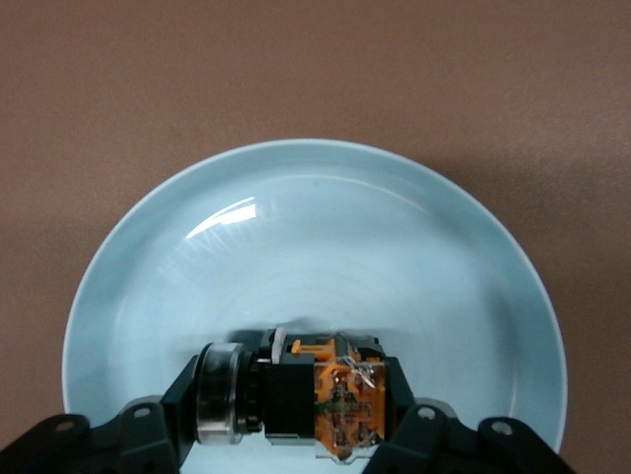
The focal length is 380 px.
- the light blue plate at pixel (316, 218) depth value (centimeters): 14.5
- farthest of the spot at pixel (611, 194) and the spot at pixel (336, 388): spot at pixel (611, 194)
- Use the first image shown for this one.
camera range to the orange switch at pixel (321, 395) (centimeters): 12.7
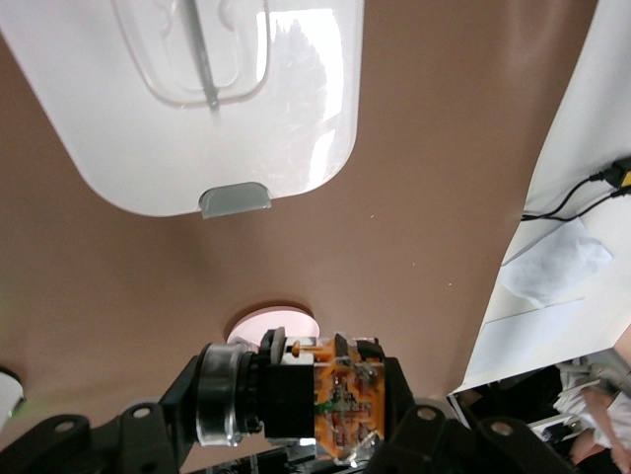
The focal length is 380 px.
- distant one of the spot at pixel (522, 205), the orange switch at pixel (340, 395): spot at pixel (522, 205)
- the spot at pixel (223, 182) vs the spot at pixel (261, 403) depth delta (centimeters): 21.4
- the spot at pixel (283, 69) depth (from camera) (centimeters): 29.0
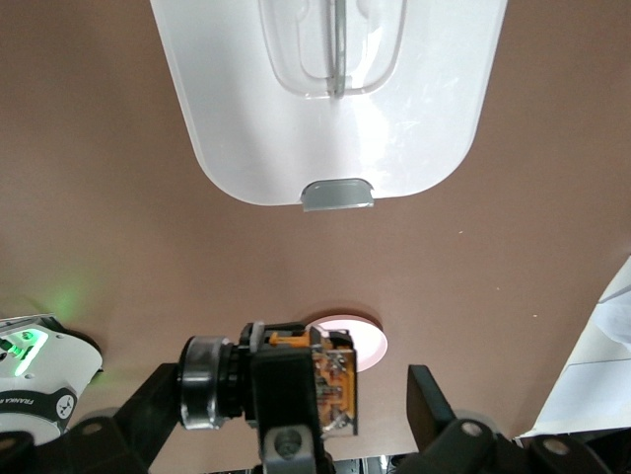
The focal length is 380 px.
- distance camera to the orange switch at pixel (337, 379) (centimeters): 15.7
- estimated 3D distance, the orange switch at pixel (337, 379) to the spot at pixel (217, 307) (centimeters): 54.9
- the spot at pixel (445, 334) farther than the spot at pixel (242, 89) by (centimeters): 47.6
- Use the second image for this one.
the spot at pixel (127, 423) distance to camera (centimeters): 10.7
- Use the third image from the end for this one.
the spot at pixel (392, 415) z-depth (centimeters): 12.5
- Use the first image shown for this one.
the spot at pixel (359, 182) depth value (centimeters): 14.0
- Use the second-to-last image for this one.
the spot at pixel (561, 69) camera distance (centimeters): 51.9
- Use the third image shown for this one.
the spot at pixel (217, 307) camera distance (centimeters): 67.0
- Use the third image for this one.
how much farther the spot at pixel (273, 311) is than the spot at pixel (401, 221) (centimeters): 11.8
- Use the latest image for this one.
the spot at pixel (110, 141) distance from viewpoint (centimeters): 46.4
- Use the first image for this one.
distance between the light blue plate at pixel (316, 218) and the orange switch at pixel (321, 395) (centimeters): 6.3
